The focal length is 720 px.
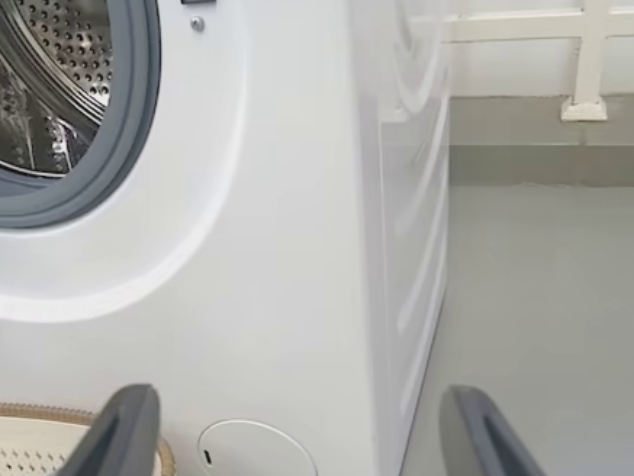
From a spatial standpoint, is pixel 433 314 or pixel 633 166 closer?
pixel 433 314

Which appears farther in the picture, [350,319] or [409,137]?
[409,137]

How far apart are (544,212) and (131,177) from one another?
30.47 inches

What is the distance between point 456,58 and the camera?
1.303 m

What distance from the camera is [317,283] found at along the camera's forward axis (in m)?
0.475

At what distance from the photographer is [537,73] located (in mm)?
1285

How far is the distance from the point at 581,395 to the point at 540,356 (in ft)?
0.242

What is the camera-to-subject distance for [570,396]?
741 millimetres

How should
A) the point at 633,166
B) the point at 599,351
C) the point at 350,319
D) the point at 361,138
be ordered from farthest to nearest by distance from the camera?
1. the point at 633,166
2. the point at 599,351
3. the point at 350,319
4. the point at 361,138

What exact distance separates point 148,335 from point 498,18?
0.852 m

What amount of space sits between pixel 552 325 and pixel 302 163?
0.528 meters

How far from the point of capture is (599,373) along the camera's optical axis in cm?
77.0

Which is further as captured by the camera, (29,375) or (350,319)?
(29,375)

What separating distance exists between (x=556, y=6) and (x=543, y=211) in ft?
1.132

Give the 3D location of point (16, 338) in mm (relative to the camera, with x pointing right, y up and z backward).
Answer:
(-253, -84, -584)

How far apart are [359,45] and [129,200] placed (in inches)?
7.89

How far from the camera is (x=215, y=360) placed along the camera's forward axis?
53.7cm

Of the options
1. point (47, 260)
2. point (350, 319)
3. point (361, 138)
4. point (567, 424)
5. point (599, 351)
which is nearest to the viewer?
point (361, 138)

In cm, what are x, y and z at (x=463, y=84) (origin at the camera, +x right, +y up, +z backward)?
(25.7, 27.2, -132.9)

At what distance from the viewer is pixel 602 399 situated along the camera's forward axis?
732mm

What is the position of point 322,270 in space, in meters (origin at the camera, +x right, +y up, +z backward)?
(0.002, -0.021, -0.468)

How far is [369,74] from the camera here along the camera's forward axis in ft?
1.414

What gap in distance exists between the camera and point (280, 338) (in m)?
0.509
